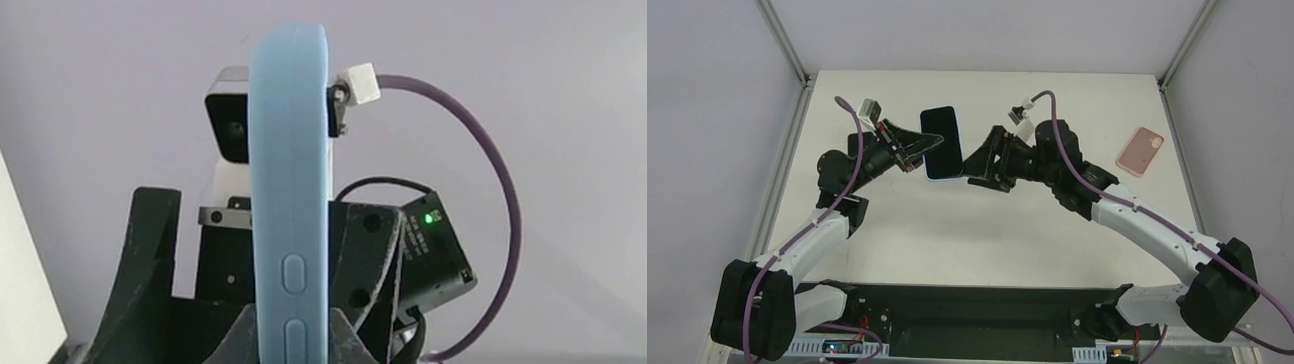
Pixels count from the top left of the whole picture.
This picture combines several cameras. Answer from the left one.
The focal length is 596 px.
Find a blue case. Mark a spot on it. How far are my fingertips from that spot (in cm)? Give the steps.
Where the fingertips would meet: at (295, 316), depth ≈ 14.9 cm
Blue case: at (295, 179), depth ≈ 8.5 cm
Forward = object depth - fingertip depth = 8.5 - 14.9 = -6.4 cm
Right of the fingertips ≈ 0.1 cm
Down from the fingertips ≈ -2.7 cm
Total distance = √(forward² + right² + down²) = √((-6.4)² + 0.1² + (-2.7)²) = 6.9 cm
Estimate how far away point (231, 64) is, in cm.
77.3
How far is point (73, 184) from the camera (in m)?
0.794
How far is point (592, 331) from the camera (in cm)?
89.6
